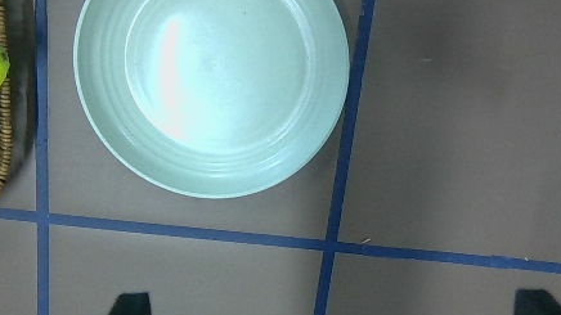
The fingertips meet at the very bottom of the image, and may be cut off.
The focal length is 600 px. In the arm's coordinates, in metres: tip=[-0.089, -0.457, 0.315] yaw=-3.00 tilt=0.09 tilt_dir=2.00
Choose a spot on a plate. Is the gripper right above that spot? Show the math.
Plate: at (214, 50)
Spot straight below the gripper: (301, 91)
Offset right in the picture ≈ -0.064 m
Offset up in the picture ≈ 0.031 m
Picture right, in the arm's axes = (cos(yaw), sin(yaw)) = (cos(-3.00), sin(-3.00)) = (-0.990, -0.141)
Picture up, in the arm's axes = (-sin(yaw), cos(yaw)) = (0.141, -0.990)
Move = offset right * picture right + offset up * picture up = -0.064 * (-0.990, -0.141) + 0.031 * (0.141, -0.990) = (0.068, -0.022) m
Target = tip + move = (-0.089, -0.457) + (0.068, -0.022) = (-0.021, -0.479) m
Length of the move = sqrt(0.068^2 + (-0.022)^2) = 0.071 m
Lined up (within 0.02 m)? 0.071 >= 0.02, so no
